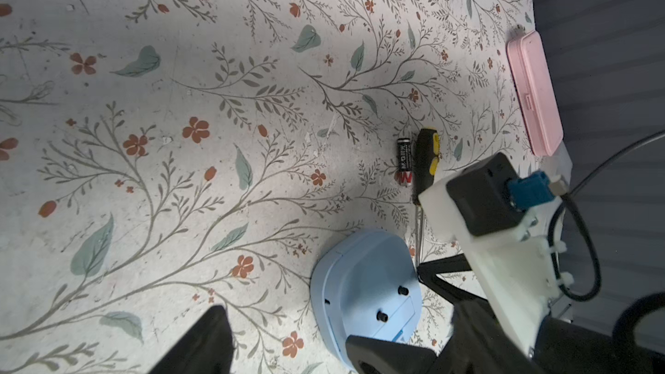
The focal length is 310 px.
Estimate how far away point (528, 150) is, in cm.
53.9
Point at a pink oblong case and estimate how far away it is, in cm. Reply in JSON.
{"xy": [528, 62], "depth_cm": 50.3}
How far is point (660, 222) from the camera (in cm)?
50.9
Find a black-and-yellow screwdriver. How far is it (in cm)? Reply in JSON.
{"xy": [426, 152], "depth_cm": 32.6}
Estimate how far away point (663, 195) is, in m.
0.506
